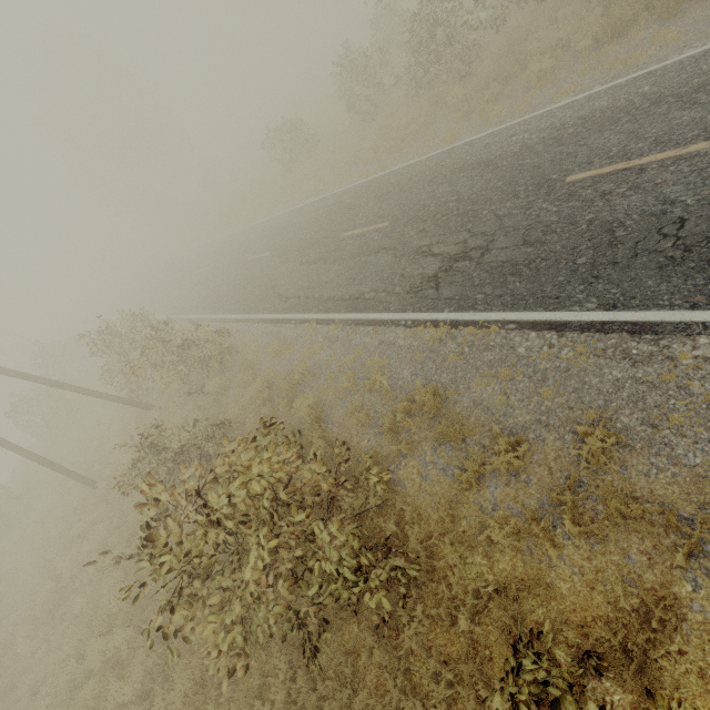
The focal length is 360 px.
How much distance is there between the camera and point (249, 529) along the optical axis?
4.80 meters

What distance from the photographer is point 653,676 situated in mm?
3531

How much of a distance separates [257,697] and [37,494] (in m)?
18.7

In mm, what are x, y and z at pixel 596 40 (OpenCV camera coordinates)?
(7174, -9351, 10555)

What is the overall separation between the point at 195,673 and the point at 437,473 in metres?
5.65

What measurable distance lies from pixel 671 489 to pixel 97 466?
60.2 ft

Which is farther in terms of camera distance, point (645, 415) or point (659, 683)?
point (645, 415)

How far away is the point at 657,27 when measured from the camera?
369 inches

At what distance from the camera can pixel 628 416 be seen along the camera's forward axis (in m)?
4.93

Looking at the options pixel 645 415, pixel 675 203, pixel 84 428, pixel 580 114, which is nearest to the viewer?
pixel 645 415

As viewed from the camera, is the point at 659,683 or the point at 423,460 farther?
the point at 423,460

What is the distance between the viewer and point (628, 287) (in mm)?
5738

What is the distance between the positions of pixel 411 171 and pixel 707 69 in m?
7.68

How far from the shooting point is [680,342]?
5027mm

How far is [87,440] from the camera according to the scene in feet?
57.7

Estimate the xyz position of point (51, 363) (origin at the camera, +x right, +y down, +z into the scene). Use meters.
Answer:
(-21.27, 0.58, 24.89)

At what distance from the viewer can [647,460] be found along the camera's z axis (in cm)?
455

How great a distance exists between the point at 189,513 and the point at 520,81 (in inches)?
623

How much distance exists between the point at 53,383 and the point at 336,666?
13237mm

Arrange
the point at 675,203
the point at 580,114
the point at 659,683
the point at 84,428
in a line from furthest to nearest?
1. the point at 84,428
2. the point at 580,114
3. the point at 675,203
4. the point at 659,683

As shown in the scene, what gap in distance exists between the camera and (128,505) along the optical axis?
464 inches

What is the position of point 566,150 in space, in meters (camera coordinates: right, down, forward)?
(4.98, -4.82, 8.37)

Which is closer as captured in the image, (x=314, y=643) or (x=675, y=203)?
(x=314, y=643)
